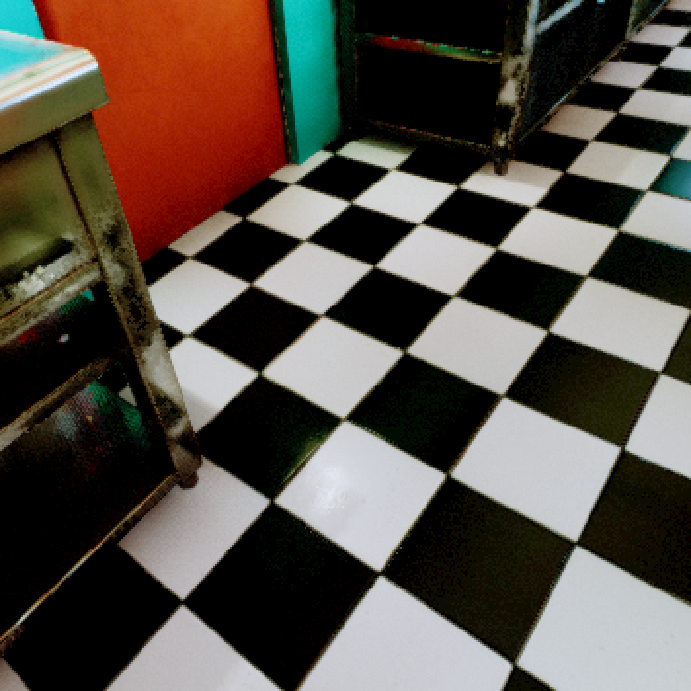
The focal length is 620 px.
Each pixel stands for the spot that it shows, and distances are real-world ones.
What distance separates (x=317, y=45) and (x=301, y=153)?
0.48 meters

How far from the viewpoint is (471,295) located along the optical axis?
7.34 ft

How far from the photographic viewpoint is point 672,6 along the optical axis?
4.27 meters

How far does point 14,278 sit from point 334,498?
998 mm

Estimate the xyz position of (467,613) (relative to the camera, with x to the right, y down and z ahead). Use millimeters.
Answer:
(262, 594, 1454)

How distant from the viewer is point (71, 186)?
1.01 m

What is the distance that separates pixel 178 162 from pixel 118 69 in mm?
456

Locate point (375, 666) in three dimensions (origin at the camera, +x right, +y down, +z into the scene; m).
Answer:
(0.06, 0.68, 1.38)

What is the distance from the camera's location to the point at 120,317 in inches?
48.0

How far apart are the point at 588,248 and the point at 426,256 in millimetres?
590

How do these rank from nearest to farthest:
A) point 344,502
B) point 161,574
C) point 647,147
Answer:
point 161,574 → point 344,502 → point 647,147

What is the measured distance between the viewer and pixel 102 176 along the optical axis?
1.05m

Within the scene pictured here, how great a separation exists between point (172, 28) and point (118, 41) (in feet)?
0.81

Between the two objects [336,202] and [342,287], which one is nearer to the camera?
[342,287]

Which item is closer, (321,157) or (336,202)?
(336,202)

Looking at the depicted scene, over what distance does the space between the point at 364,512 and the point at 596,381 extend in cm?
82

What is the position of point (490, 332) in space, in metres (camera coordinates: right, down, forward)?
(0.46, -0.05, 2.10)

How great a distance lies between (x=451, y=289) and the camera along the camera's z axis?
226cm

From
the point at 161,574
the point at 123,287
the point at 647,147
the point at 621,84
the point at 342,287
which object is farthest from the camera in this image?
the point at 621,84

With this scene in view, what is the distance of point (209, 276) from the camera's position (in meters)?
2.38

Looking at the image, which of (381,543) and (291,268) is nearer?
(381,543)

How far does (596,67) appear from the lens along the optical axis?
329 centimetres

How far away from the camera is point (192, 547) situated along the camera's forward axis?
5.17 ft
